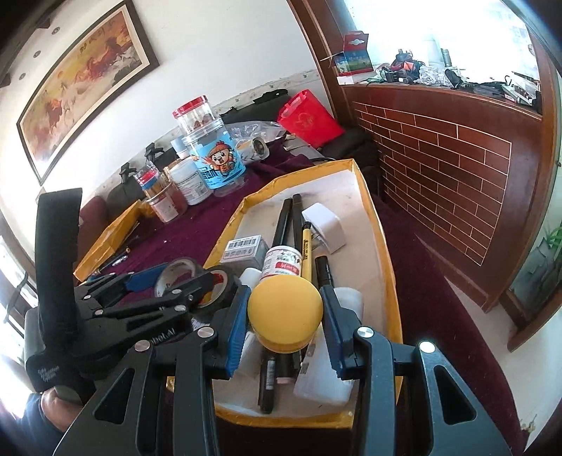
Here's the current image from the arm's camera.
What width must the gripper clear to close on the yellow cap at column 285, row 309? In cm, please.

3.8 centimetres.

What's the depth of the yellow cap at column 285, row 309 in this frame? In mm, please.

104 millimetres.

